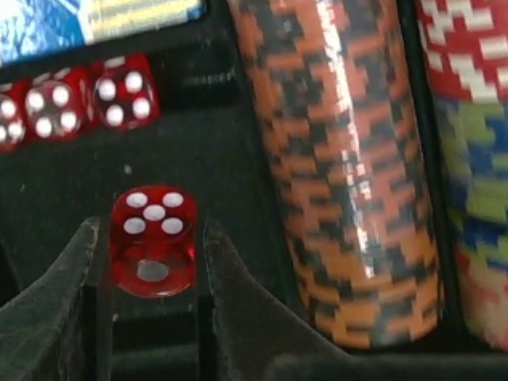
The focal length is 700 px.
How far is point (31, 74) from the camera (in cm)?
19.8
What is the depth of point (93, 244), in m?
0.12
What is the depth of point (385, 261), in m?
0.17
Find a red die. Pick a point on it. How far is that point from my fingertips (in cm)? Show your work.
Where the fingertips would meet: pixel (160, 231), depth ~ 14.9 cm
Red die: pixel (154, 210), depth ~ 14.2 cm
Ahead = object depth - fingertip depth = 14.2 - 14.9 = -0.7 cm
Right of the fingertips ~ -0.1 cm
Down from the fingertips ~ -0.5 cm
Distance = sqrt(ahead**2 + right**2 + down**2) = sqrt((-0.7)**2 + (-0.1)**2 + (-0.5)**2) = 0.9 cm
